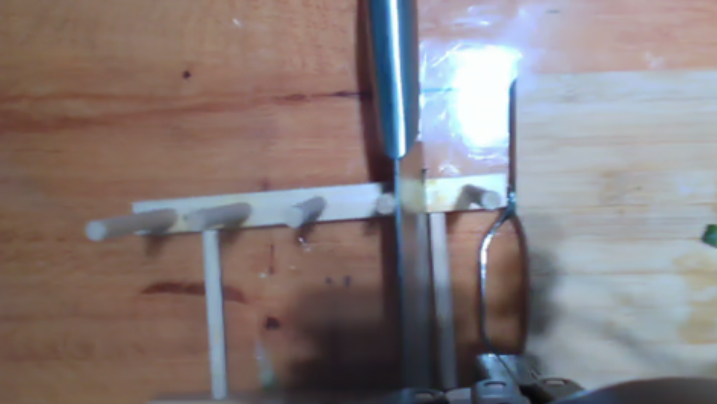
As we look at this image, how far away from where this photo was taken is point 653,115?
375 mm

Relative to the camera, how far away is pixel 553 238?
380 millimetres

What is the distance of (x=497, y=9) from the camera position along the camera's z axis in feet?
1.296

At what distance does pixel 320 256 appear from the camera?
406 mm

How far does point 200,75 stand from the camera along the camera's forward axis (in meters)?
0.408

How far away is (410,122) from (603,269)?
6.07 inches

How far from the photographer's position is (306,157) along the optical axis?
15.96 inches

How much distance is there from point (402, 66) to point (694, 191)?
190 millimetres

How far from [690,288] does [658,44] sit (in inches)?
5.46

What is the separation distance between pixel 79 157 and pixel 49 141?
21mm

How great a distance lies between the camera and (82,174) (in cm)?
41.5

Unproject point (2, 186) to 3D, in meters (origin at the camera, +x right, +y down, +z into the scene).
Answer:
(-0.211, -0.009, 0.419)

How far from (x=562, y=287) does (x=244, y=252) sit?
0.185 meters

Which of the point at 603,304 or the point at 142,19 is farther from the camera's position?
the point at 142,19

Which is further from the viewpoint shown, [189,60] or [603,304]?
[189,60]

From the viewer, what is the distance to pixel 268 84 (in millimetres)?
405

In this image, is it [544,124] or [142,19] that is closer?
[544,124]

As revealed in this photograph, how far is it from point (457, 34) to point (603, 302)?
173 mm

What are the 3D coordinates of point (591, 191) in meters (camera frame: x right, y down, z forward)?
(0.129, -0.006, 0.378)

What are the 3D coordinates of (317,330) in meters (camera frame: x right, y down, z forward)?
(-0.024, 0.076, 0.407)

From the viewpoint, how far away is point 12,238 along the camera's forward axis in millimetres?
419
